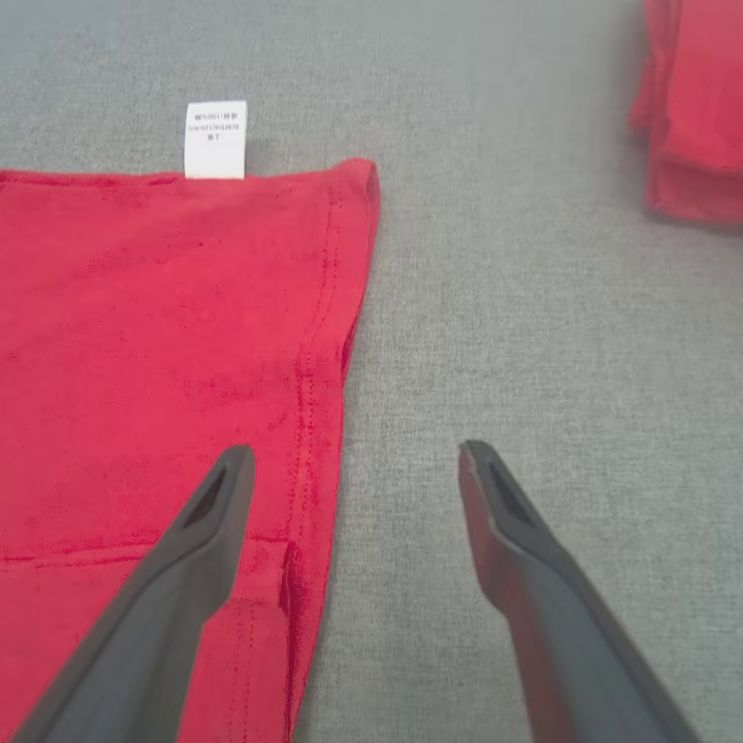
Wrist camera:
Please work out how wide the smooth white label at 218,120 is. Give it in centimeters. 2.6 centimeters.
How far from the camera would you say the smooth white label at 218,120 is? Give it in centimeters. 21.0 centimeters.
